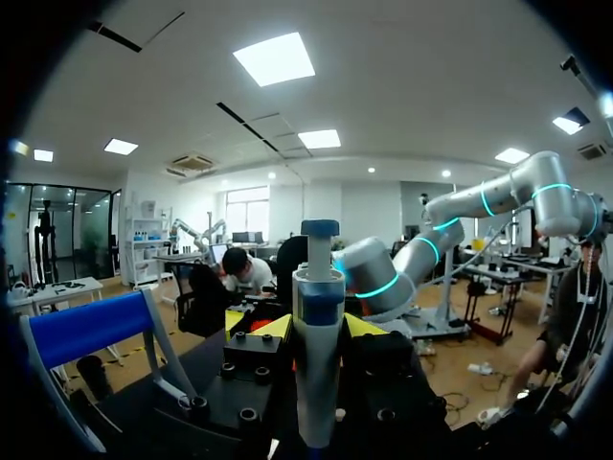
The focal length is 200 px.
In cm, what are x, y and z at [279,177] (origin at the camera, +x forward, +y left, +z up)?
(482.3, 92.0, 154.2)

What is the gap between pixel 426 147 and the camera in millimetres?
2929

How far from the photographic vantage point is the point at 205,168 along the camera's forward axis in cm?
385.2

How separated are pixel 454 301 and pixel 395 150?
2.907 meters

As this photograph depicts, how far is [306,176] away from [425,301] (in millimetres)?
3872

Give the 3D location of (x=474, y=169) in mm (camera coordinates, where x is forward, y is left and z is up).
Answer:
(3233, -3436, 1542)

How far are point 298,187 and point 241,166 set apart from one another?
1.747 m

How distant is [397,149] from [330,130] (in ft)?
4.470

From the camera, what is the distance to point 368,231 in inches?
204.75

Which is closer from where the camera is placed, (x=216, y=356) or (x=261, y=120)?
(x=216, y=356)

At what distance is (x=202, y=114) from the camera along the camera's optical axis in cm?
188.5

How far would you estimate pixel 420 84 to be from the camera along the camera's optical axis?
142.6 cm

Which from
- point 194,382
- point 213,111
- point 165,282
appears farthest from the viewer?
point 165,282

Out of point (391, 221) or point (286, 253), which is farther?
point (391, 221)

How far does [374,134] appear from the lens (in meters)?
2.779

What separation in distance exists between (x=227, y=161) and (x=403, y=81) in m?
3.540

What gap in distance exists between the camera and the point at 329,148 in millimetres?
3375

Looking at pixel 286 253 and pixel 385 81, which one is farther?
pixel 385 81

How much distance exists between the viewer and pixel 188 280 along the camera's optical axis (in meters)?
1.195

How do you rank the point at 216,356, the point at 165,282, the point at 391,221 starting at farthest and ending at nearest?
the point at 391,221, the point at 165,282, the point at 216,356

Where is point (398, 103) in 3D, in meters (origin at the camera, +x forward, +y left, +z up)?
(1.850, -0.969, 1.611)

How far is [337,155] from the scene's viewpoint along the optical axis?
3646 mm

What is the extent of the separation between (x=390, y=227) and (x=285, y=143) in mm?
3440
